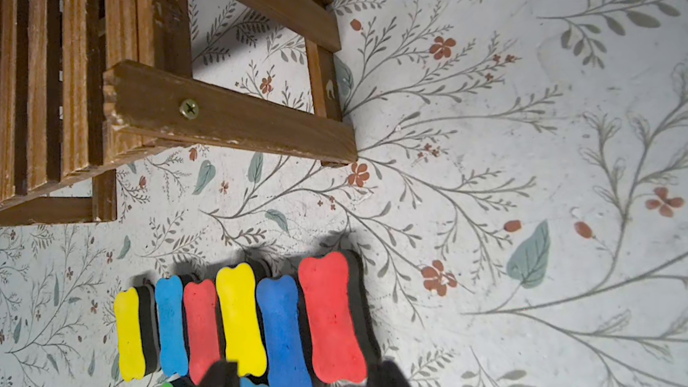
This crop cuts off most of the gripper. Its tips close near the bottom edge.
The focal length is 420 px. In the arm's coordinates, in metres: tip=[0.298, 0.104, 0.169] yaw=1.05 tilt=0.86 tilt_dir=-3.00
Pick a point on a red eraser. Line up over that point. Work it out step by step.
Red eraser: at (339, 362)
Going straight down, the gripper lands at: (484, 291)
Offset right in the picture ≈ -0.080 m
Offset up in the picture ≈ -0.042 m
Picture right, in the arm's axes = (cos(yaw), sin(yaw)) = (cos(1.05), sin(1.05)) = (0.498, 0.867)
Picture up, in the arm's axes = (-sin(yaw), cos(yaw)) = (-0.867, 0.498)
Move = offset right × picture right + offset up × picture up = -0.080 × (0.498, 0.867) + (-0.042) × (-0.867, 0.498) = (-0.003, -0.090) m
Goal = tip + move = (0.298, 0.104) + (-0.003, -0.090) = (0.295, 0.014) m
Length of the move = √((-0.003)² + (-0.090)²) = 0.090 m
Lined up before moving (within 0.02 m)? 0.090 ≥ 0.02, so no
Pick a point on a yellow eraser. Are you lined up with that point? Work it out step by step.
Yellow eraser: at (236, 279)
Going straight down, the gripper lands at: (484, 291)
Offset right in the picture ≈ -0.167 m
Offset up in the picture ≈ -0.005 m (as if seen from straight overhead; perspective puts the point's pixel above the landing spot)
Picture right, in the arm's axes = (cos(yaw), sin(yaw)) = (cos(1.05), sin(1.05)) = (0.498, 0.867)
Picture up, in the arm's axes = (-sin(yaw), cos(yaw)) = (-0.867, 0.498)
Move = offset right × picture right + offset up × picture up = -0.167 × (0.498, 0.867) + (-0.005) × (-0.867, 0.498) = (-0.079, -0.147) m
Goal = tip + move = (0.298, 0.104) + (-0.079, -0.147) = (0.219, -0.043) m
Length of the move = √((-0.079)² + (-0.147)²) = 0.167 m
Lined up (within 0.02 m)? 0.167 ≥ 0.02, so no
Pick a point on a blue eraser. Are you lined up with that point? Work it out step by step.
Blue eraser: at (277, 295)
Going straight down, the gripper lands at: (484, 291)
Offset right in the picture ≈ -0.127 m
Offset up in the picture ≈ -0.010 m
Picture right, in the arm's axes = (cos(yaw), sin(yaw)) = (cos(1.05), sin(1.05)) = (0.498, 0.867)
Picture up, in the arm's axes = (-sin(yaw), cos(yaw)) = (-0.867, 0.498)
Move = offset right × picture right + offset up × picture up = -0.127 × (0.498, 0.867) + (-0.010) × (-0.867, 0.498) = (-0.055, -0.115) m
Goal = tip + move = (0.298, 0.104) + (-0.055, -0.115) = (0.243, -0.011) m
Length of the move = √((-0.055)² + (-0.115)²) = 0.127 m
Lined up (within 0.02 m)? 0.127 ≥ 0.02, so no
